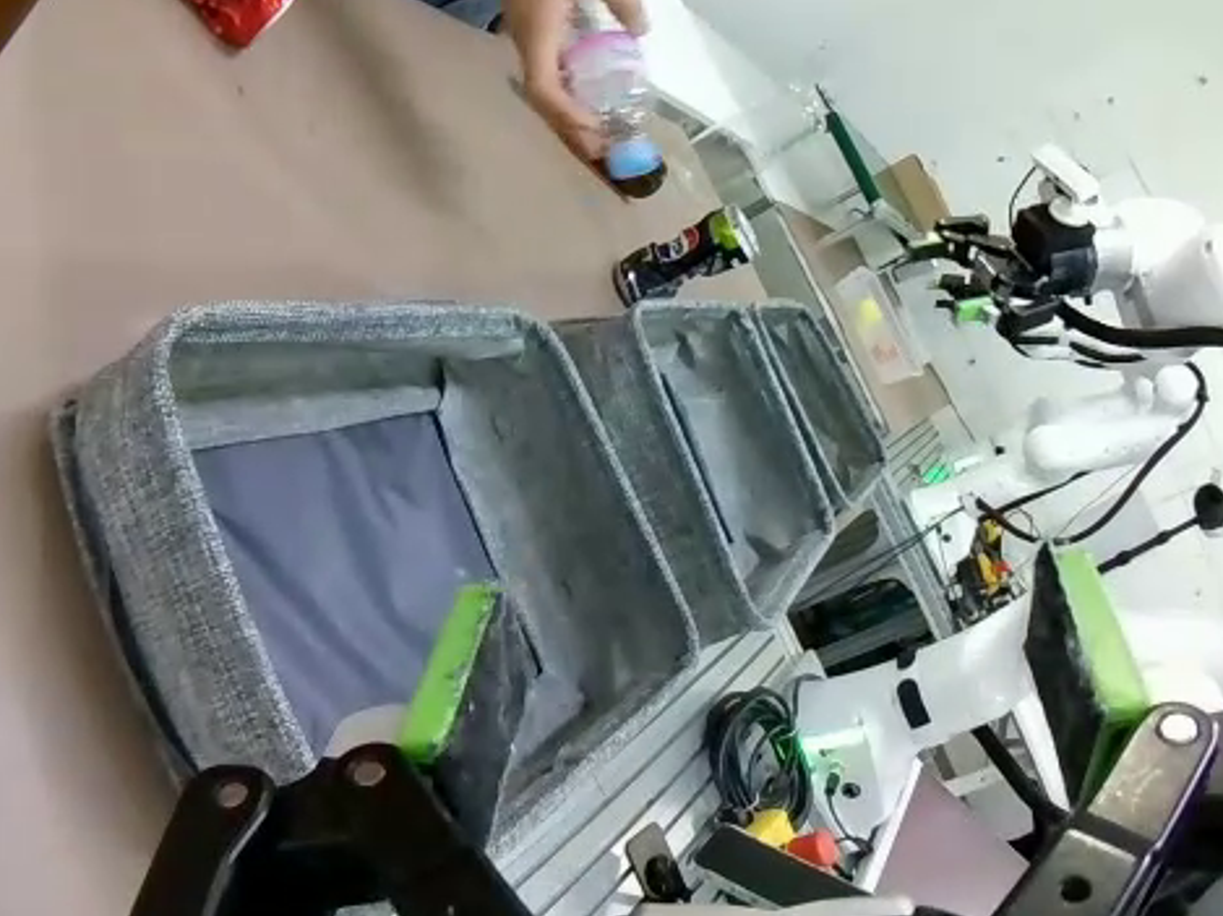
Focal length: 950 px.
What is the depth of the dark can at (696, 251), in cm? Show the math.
Physical size ≈ 13.0 cm
Edges: (617, 285), (749, 229)
Size in the image = √((749 - 617)² + (285 - 229)²) = 143 px
Distance = focal length × physical size / size in the image = 950 × 13.0 / 143 = 86.4 cm
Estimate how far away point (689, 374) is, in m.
0.828
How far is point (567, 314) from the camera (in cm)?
75.9
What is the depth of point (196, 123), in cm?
48.1
